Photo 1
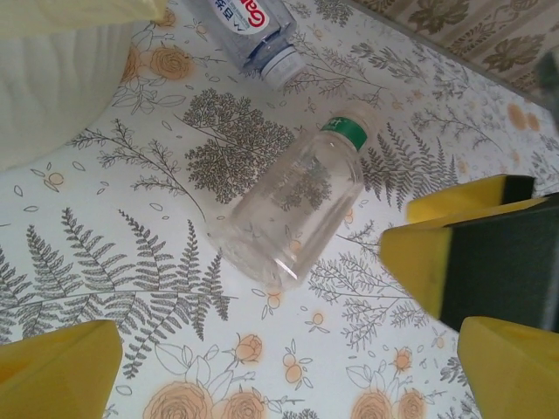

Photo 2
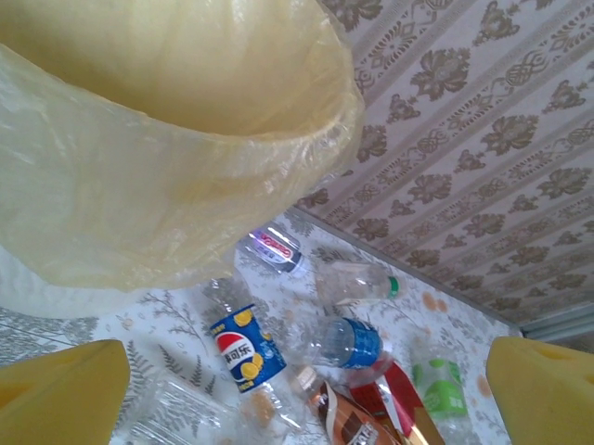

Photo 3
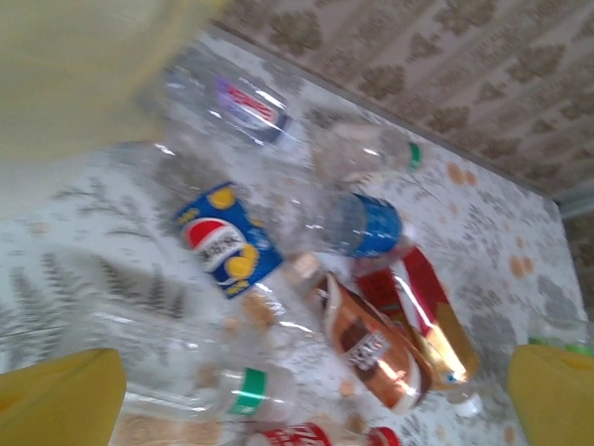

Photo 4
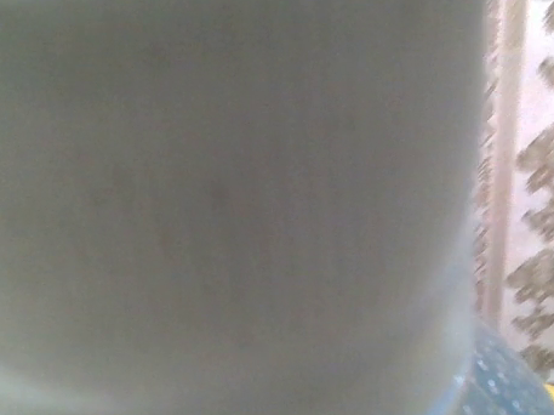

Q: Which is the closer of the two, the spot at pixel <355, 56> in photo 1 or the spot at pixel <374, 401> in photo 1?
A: Going with the spot at pixel <374, 401> in photo 1.
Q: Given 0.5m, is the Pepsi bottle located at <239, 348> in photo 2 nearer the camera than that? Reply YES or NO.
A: YES
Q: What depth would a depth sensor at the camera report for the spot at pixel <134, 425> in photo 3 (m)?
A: Maybe 0.265m.
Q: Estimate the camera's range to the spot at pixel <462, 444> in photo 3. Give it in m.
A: Close to 0.421m.
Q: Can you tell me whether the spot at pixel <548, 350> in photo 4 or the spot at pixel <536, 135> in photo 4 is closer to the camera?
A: The spot at pixel <536, 135> in photo 4 is nearer the lens.
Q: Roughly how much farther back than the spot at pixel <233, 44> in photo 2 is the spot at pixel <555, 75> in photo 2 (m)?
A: The gap is 0.087m.
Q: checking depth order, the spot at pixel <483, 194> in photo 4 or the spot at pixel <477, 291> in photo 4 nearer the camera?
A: The spot at pixel <483, 194> in photo 4 is the nearer one.
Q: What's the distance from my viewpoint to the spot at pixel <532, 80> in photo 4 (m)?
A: Roughly 0.346m.
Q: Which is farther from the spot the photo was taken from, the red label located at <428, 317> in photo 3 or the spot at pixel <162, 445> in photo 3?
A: The more distant is the red label located at <428, 317> in photo 3.
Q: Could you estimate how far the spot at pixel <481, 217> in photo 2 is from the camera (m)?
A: 0.618m, roughly.
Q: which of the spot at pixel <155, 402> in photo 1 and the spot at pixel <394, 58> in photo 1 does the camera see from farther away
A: the spot at pixel <394, 58> in photo 1
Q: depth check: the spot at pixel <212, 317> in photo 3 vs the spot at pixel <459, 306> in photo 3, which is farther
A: Looks like the spot at pixel <459, 306> in photo 3.
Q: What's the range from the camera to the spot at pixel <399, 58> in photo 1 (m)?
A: I'd say 0.377m.
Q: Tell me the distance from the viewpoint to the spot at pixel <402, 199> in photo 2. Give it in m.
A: I'd estimate 0.603m.
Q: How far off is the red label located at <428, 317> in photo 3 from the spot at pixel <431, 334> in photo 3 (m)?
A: I get 0.016m.
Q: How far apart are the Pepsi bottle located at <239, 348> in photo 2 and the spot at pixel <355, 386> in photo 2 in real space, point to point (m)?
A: Roughly 0.184m in a straight line.
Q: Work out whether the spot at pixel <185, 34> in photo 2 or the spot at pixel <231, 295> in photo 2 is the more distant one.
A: The spot at pixel <231, 295> in photo 2 lies farther out.
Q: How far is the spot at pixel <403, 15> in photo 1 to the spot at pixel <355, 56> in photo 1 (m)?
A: About 0.128m.
